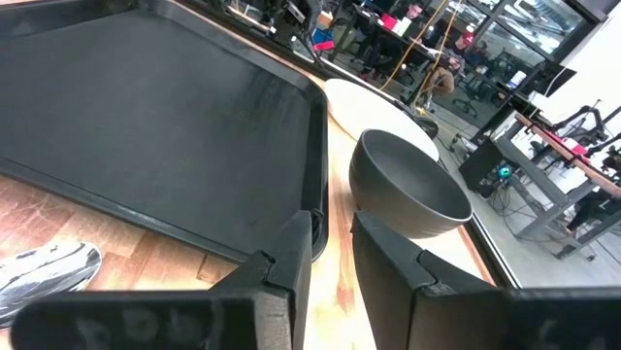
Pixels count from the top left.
Is the surface at 517,157 farther from the camera than the surface at 521,257? (Y/N)
Answer:
Y.
How much distance lies between the surface at 396,301 and the surface at 93,29, point to point in feet?
Answer:
1.5 ft.
Estimate the camera's range to the surface at 368,333. Answer in feet.
Answer:
0.9 ft.
